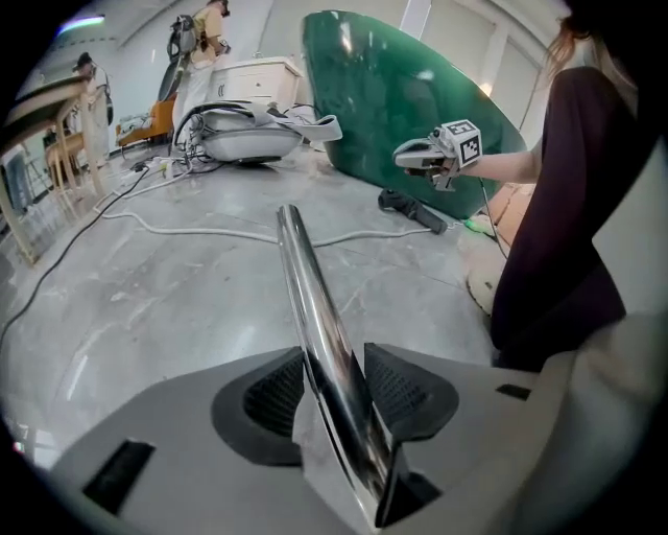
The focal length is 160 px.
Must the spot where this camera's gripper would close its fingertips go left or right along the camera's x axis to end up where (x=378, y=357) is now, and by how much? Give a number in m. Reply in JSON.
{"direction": "right", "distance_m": 0.020}

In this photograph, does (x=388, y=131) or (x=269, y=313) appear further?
(x=388, y=131)

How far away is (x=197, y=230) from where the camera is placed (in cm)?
19.8

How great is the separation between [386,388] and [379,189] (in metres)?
0.687

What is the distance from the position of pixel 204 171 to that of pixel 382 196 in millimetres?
570

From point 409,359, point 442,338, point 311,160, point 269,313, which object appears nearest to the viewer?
point 409,359

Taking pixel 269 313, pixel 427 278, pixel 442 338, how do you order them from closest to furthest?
1. pixel 269 313
2. pixel 442 338
3. pixel 427 278

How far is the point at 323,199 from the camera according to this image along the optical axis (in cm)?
38.2

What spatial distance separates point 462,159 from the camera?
0.228 m

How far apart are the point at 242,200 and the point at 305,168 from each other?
0.406 meters

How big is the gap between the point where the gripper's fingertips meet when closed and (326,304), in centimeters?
3.0

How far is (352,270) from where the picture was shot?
0.222 metres

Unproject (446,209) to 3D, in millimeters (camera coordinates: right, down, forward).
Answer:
(567, -298, 666)

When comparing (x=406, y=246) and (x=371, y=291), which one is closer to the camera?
(x=371, y=291)

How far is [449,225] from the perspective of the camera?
0.558 meters

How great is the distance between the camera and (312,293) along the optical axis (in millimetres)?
118

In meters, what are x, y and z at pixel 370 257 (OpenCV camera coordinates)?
(0.060, -0.018, 0.253)

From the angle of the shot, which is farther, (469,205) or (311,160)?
(311,160)

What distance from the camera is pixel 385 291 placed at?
0.689 ft

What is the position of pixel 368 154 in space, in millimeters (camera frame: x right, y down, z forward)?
(144, -463, 547)

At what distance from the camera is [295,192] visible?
373 millimetres

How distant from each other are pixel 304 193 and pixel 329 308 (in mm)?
354

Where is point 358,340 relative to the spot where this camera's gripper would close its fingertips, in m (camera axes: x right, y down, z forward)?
(0.018, 0.020, 0.043)

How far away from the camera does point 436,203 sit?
25.66 inches

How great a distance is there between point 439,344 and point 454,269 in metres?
0.223

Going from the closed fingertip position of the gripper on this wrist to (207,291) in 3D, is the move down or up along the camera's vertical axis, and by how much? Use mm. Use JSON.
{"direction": "up", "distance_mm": 29}

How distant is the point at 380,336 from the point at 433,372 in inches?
4.04
